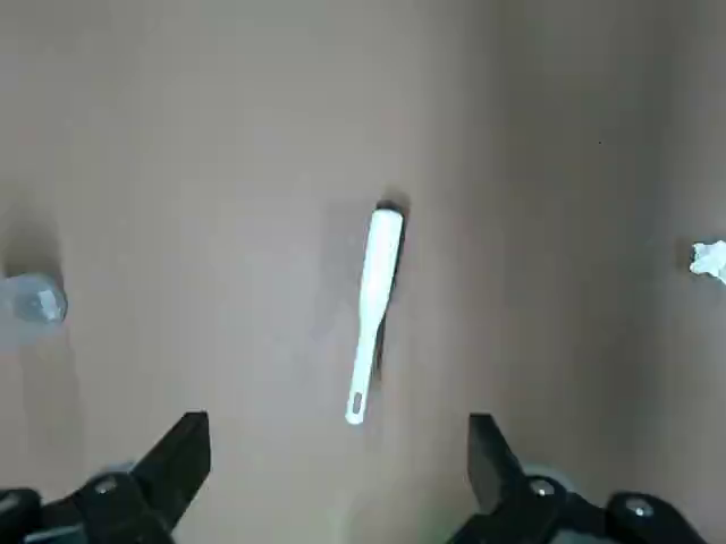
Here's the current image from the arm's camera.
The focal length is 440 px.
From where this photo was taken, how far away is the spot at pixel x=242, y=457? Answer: about 671 mm
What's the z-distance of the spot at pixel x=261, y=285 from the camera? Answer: about 618 mm
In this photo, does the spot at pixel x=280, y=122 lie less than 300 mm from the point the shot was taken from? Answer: no
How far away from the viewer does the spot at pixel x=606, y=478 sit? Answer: about 654 mm
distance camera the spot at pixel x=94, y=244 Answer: about 617 mm
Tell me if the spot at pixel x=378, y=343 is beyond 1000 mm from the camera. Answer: no
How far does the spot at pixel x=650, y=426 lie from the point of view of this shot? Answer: about 635 mm
